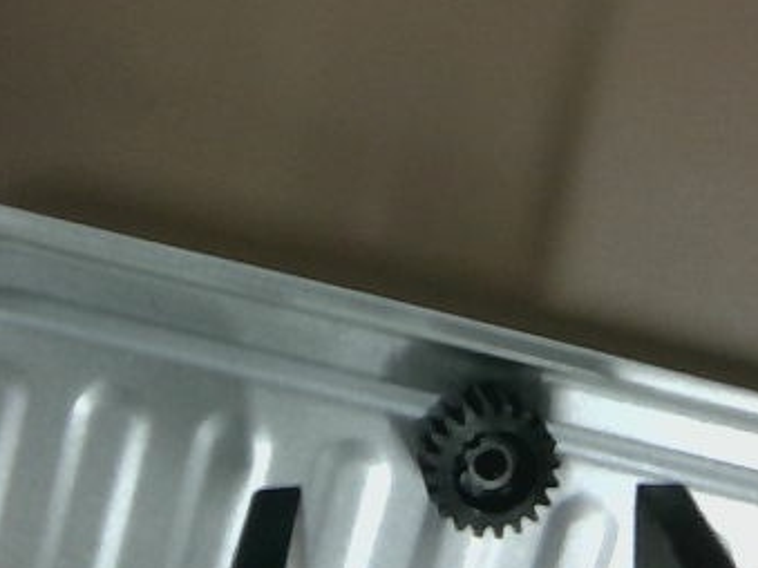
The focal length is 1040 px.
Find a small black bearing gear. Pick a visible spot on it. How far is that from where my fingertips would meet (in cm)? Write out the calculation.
Where the fingertips would meet: pixel (468, 544), depth ≈ 16.0 cm
Small black bearing gear: pixel (488, 459), depth ≈ 16.4 cm
Forward = object depth - fingertip depth = 16.4 - 16.0 = 0.4 cm
Right of the fingertips ≈ 0.3 cm
Down from the fingertips ≈ -1.2 cm
Distance = sqrt(forward^2 + right^2 + down^2) = sqrt(0.4^2 + 0.3^2 + (-1.2)^2) = 1.3 cm
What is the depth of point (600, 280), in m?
0.173
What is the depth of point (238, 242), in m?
0.170
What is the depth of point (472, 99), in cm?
16.9
